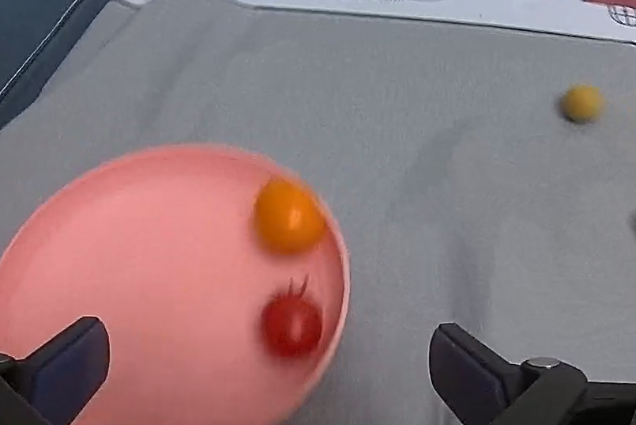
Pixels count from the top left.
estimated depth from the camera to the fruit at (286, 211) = 0.32m
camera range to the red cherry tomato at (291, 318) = 0.28m
